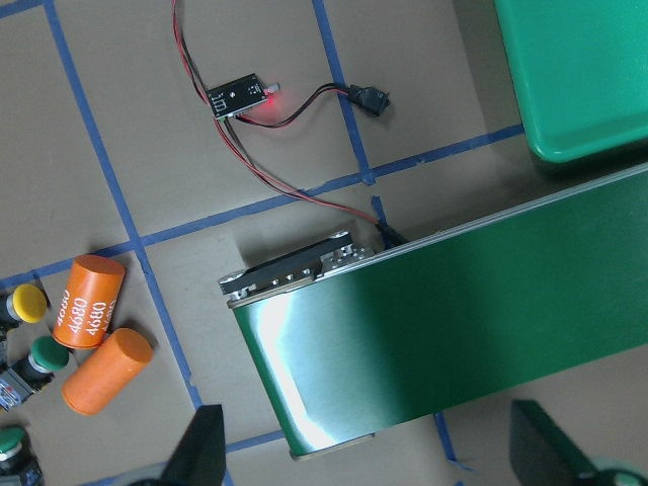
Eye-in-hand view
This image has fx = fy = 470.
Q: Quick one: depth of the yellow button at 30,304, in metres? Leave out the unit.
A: 0.468
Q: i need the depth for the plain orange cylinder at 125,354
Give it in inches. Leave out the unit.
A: 17.8
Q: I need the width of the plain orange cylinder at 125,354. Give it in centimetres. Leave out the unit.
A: 4.5
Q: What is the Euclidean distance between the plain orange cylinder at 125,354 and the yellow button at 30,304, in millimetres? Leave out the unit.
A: 113
